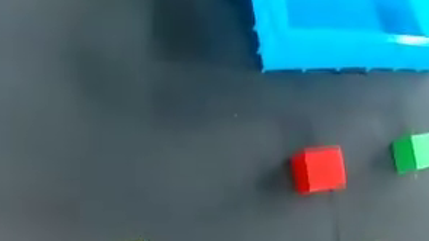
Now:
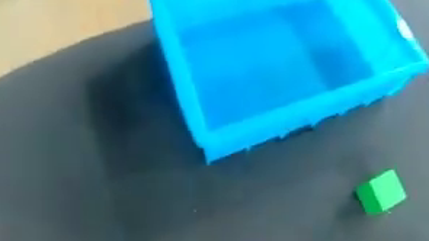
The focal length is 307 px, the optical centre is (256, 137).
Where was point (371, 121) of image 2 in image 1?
[415, 87]
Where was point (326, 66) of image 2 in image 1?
[387, 19]
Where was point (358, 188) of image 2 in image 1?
[395, 142]
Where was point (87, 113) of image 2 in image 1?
out of view
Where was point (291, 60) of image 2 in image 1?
[358, 7]
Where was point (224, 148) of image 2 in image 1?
[282, 62]
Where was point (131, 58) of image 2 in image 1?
out of view
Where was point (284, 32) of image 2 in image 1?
out of view
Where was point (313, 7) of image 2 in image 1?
out of view
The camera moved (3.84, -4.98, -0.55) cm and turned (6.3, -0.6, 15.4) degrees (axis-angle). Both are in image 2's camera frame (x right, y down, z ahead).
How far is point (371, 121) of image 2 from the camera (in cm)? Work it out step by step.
Same point in image 1: (415, 87)
Lens distortion: too large to triangulate
Depth by eye ≈ 30.4 cm
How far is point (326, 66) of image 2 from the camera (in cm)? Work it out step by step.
Same point in image 1: (387, 19)
Lens distortion: too large to triangulate
Depth by eye ≈ 31.7 cm
